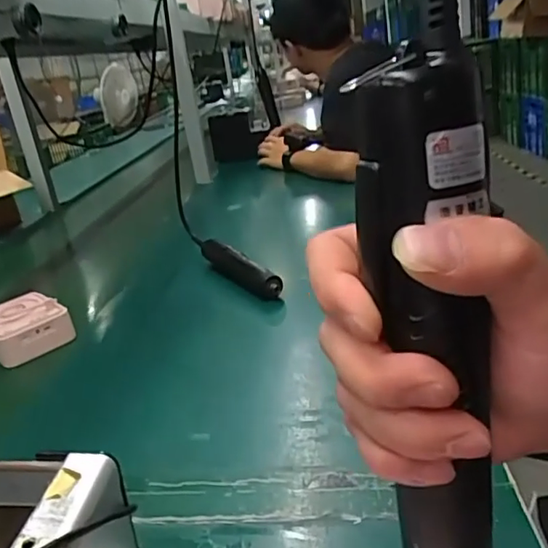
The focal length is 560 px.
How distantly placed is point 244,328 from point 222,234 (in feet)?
1.883

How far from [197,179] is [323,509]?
4.355 feet

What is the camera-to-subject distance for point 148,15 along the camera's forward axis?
119.9 cm

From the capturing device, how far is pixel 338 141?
4.571 feet

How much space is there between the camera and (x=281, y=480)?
436mm

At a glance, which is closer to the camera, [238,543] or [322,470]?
[238,543]

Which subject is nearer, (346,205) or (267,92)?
(346,205)

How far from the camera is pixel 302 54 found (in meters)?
1.404

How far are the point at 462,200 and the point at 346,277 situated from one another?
1.77 inches

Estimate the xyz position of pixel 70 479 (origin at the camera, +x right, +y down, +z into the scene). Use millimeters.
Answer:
(-89, 90, 241)

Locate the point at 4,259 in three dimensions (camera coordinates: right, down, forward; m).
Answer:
(-0.567, -0.031, 1.150)

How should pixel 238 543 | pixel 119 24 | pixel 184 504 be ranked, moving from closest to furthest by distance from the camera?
pixel 238 543
pixel 184 504
pixel 119 24

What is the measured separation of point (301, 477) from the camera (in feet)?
1.433

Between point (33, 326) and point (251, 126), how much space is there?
114.9cm

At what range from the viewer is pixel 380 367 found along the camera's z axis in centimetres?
18.4

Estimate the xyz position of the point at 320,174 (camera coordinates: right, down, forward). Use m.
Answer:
(0.109, -0.232, 1.316)

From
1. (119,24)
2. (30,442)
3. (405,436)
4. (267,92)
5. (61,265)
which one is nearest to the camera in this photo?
(405,436)

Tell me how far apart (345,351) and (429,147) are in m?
0.072

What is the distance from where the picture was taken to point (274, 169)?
147.2 centimetres

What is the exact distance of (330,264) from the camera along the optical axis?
19.8 cm

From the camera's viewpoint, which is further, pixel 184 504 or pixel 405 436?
pixel 184 504

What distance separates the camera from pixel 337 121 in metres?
1.344

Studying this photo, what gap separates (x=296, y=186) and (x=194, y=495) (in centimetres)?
97.9
